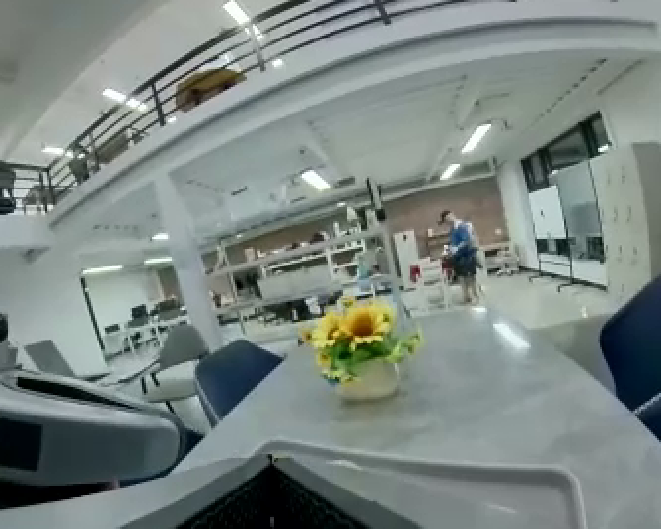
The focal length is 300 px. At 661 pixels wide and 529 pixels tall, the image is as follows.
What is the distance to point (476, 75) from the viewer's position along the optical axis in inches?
110.54

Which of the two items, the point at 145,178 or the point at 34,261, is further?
the point at 34,261

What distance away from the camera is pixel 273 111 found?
2644 millimetres

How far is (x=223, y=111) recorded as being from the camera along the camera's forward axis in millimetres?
2652

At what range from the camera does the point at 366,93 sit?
2635 mm

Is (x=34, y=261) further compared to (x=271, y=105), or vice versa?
(x=34, y=261)

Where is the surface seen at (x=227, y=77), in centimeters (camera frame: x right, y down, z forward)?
(-106.1, -214.5, 302.7)

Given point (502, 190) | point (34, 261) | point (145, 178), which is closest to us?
point (145, 178)

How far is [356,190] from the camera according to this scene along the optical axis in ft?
9.041

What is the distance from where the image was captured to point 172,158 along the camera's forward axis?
112.29 inches

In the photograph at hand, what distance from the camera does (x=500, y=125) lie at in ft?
13.201

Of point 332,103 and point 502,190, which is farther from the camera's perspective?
point 502,190

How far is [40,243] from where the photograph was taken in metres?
3.139

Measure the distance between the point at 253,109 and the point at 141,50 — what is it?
3.815 m

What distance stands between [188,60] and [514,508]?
13.557 feet

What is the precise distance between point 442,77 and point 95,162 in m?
4.247

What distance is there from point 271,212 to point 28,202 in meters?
4.237

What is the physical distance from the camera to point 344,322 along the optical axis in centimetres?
52.5

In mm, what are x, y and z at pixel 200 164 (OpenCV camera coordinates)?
(-1389, -1140, 3051)

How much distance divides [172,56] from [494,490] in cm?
679.8

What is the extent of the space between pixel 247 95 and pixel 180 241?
1.625 metres

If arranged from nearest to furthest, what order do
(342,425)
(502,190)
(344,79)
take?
1. (342,425)
2. (344,79)
3. (502,190)

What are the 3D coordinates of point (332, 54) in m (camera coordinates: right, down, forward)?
(0.077, -1.841, 2.426)
